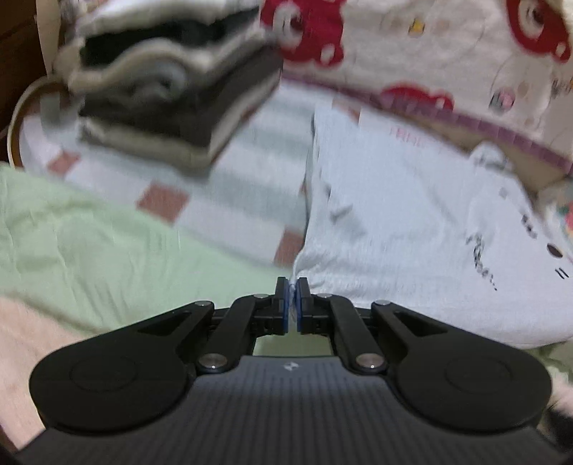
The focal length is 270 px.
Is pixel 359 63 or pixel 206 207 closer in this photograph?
pixel 206 207

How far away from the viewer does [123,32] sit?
0.792ft

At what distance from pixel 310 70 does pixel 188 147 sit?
1.356 feet

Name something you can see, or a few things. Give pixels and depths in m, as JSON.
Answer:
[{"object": "pale grey garment", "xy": [405, 229], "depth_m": 0.382}, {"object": "checked bedspread", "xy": [236, 179], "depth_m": 0.388}, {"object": "light green sheet", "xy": [90, 243], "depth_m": 0.248}]

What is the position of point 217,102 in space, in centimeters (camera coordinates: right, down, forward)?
(-10.1, -16.9, 34.2)

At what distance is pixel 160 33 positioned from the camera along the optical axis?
0.245 meters

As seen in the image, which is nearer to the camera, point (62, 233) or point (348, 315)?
point (348, 315)

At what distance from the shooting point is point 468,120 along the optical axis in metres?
0.529

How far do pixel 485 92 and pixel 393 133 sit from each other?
0.282 metres

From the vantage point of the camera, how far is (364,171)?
0.446 metres

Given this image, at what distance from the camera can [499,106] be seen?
1.528 feet

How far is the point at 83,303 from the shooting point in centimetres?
21.5

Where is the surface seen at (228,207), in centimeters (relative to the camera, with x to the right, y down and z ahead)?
(-8.1, -2.0, 35.6)

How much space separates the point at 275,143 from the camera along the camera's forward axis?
45.1cm

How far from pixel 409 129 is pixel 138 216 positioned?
606 mm

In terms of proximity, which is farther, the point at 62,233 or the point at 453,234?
the point at 453,234

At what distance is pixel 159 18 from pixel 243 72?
7.48 inches

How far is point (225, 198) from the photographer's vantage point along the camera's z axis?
0.364m
